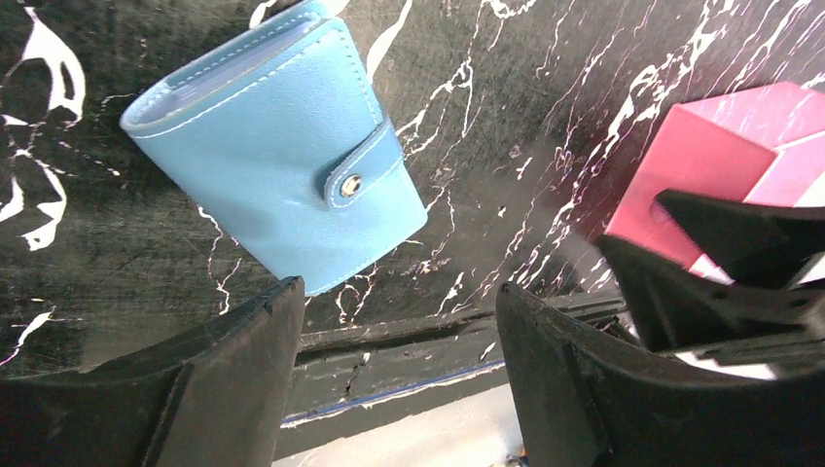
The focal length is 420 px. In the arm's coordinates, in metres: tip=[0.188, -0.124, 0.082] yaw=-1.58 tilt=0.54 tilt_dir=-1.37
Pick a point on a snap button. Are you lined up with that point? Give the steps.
Snap button: at (350, 185)
Where the gripper would land: (351, 223)
Error right in the image ~ 0.000 m
Error up in the image ~ 0.022 m
Image right, in the arm's axes = (cos(yaw), sin(yaw)) = (cos(-1.58), sin(-1.58)) = (-0.009, -1.000)
Image up, in the arm's axes = (-sin(yaw), cos(yaw)) = (1.000, -0.009)
Move = error right * image right + error up * image up = 0.000 * (-0.009, -1.000) + 0.022 * (1.000, -0.009) = (0.022, 0.000) m
New position = tip + move = (0.188, -0.124) + (0.022, 0.000) = (0.210, -0.124) m
Distance to move = sqrt(0.022**2 + 0.000**2) = 0.022 m
Lined up (within 0.02 m)? 0.022 >= 0.02, so no
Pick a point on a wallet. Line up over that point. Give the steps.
Wallet: at (262, 125)
Where the gripper would land: (351, 223)
Error right in the image ~ -0.025 m
Error up in the image ~ 0.052 m
Image right, in the arm's axes = (cos(yaw), sin(yaw)) = (cos(-1.58), sin(-1.58)) = (-0.009, -1.000)
Image up, in the arm's axes = (-sin(yaw), cos(yaw)) = (1.000, -0.009)
Move = error right * image right + error up * image up = -0.025 * (-0.009, -1.000) + 0.052 * (1.000, -0.009) = (0.052, 0.025) m
New position = tip + move = (0.188, -0.124) + (0.052, 0.025) = (0.240, -0.099) m
Distance to move = sqrt(0.052**2 + 0.025**2) = 0.058 m
Lined up before moving (within 0.02 m)? 0.058 >= 0.02, so no
